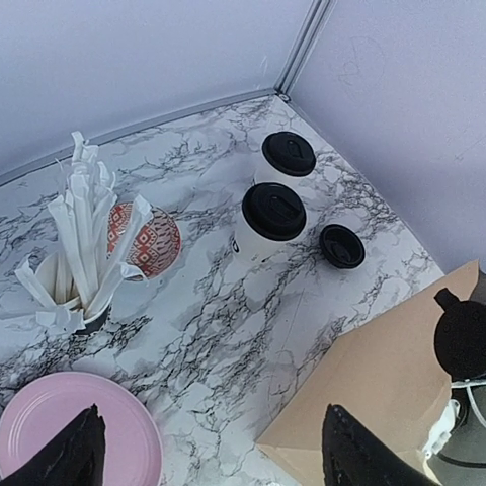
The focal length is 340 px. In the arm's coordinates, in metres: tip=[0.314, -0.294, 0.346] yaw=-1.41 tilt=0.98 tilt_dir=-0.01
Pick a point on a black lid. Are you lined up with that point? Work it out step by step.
Black lid: pixel (271, 208)
Going straight down, the gripper lands at: (147, 429)
Offset right in the image ≈ 0.133 m
Offset up in the image ≈ 0.262 m
Image right, in the arm's axes = (cos(yaw), sin(yaw)) = (cos(-1.41), sin(-1.41)) = (0.160, -0.987)
Image up, in the arm's axes = (-sin(yaw), cos(yaw)) = (0.987, 0.160)
Move = offset right * image right + offset up * image up = 0.133 * (0.160, -0.987) + 0.262 * (0.987, 0.160) = (0.280, -0.089) m
Goal = tip + move = (0.314, -0.294) + (0.280, -0.089) = (0.594, -0.383) m
Length of the move = sqrt(0.280^2 + (-0.089)^2) = 0.294 m
Lined up (within 0.02 m)? 0.294 >= 0.02, so no
